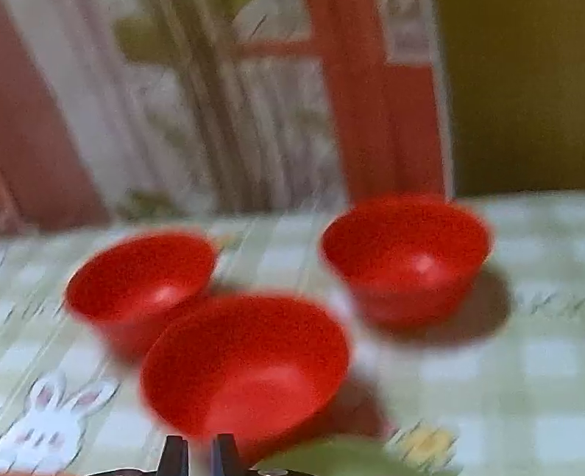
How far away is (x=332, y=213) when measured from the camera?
526 mm

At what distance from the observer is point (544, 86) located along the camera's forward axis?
1.589 ft

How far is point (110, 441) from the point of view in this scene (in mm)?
313

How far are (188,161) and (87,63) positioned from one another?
0.15m

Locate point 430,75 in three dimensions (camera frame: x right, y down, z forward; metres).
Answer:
(0.130, -0.151, 0.485)

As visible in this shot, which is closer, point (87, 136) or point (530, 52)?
point (530, 52)

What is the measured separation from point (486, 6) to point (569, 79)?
0.355 feet

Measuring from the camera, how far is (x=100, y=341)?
1.328 ft

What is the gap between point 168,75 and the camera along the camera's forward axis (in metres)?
0.52

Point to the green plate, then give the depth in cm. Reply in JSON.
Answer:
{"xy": [332, 460], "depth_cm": 25.3}

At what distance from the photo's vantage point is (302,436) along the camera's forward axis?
0.26 metres

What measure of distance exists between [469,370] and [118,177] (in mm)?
448

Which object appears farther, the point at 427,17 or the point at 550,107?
the point at 550,107

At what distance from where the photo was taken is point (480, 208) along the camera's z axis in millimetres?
488

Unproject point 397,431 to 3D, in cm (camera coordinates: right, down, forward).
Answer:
(6.1, 10.5, 29.0)

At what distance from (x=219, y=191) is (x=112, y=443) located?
1.132ft

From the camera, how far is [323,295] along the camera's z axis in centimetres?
41.1

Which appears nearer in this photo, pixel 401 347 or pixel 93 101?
pixel 401 347
